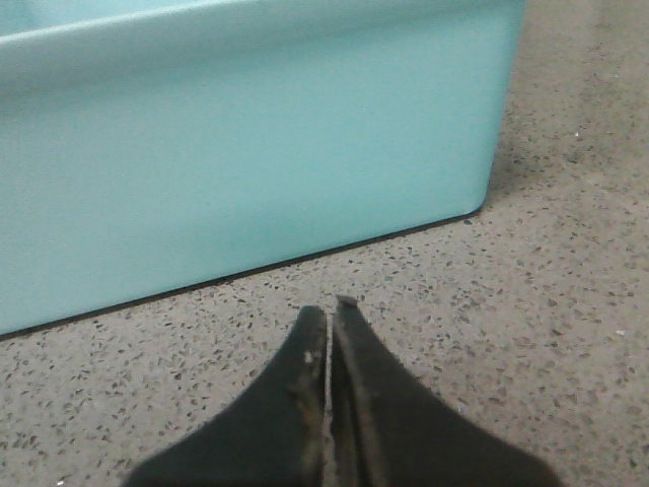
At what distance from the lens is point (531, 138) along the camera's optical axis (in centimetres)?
26.5

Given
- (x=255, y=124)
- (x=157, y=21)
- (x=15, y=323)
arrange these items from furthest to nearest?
(x=15, y=323) → (x=255, y=124) → (x=157, y=21)

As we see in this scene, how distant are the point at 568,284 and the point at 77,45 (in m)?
0.173

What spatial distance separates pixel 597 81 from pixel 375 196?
21.2cm

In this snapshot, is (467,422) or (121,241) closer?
(467,422)

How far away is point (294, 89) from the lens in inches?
6.02

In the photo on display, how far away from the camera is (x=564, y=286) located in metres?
0.180

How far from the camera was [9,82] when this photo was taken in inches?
5.18

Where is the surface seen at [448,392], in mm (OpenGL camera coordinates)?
(37, -51, -151)

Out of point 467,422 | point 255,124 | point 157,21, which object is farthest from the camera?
point 255,124

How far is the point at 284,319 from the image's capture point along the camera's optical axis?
17.9 centimetres

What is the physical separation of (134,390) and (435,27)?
0.482ft

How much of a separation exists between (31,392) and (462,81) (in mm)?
174

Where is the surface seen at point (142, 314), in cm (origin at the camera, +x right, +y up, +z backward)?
(-6.8, -3.4, -18.7)

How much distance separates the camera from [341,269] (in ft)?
0.644

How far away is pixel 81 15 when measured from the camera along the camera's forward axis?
0.393 metres

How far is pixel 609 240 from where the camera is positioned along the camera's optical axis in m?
0.197

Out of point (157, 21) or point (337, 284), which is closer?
point (157, 21)

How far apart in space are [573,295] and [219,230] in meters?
0.126

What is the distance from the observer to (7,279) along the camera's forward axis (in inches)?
6.57

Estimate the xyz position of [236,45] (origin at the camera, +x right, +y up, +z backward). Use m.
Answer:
(-0.025, 0.050, -0.141)

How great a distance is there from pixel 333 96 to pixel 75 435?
0.128 meters

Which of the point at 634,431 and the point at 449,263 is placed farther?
the point at 449,263
